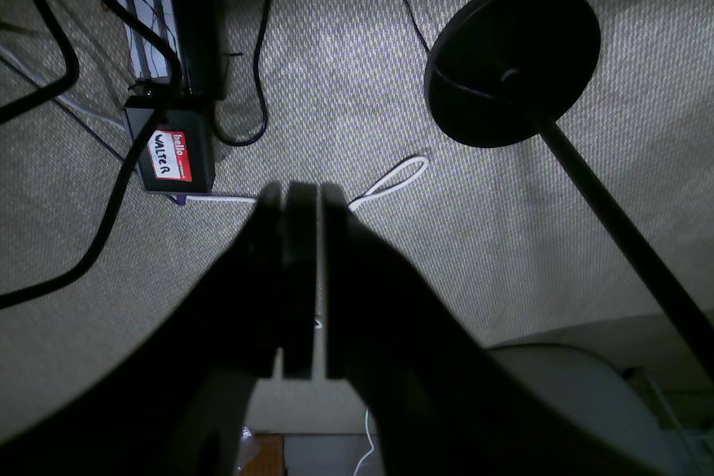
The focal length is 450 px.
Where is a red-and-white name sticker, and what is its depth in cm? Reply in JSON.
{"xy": [169, 156], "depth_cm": 59.6}
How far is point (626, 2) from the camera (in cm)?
54.3
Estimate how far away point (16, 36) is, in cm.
54.9
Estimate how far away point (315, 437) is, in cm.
142.2
